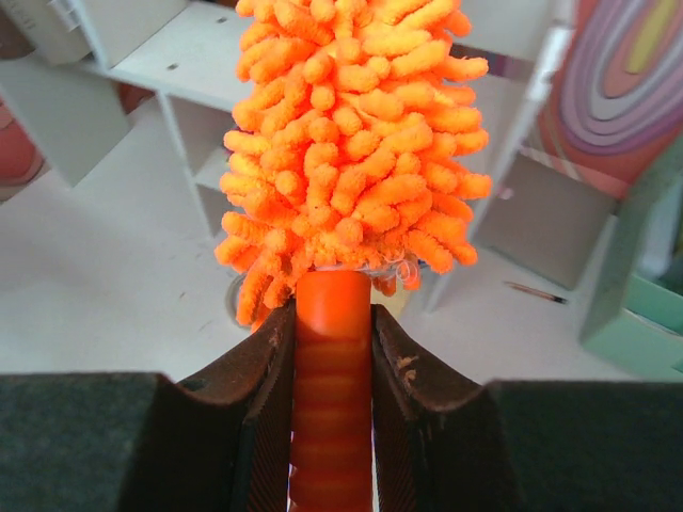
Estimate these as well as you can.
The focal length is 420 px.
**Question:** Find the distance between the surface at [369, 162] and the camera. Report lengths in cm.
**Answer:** 12.4 cm.

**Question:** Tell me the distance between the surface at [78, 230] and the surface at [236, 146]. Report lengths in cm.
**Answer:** 57.0 cm.

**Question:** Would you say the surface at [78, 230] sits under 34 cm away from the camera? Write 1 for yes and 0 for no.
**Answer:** 0

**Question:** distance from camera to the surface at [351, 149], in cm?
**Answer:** 12.6 cm.

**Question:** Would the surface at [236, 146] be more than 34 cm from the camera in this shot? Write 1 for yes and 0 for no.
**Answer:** 0

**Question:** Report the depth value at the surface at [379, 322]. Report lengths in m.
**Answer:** 0.124 m.

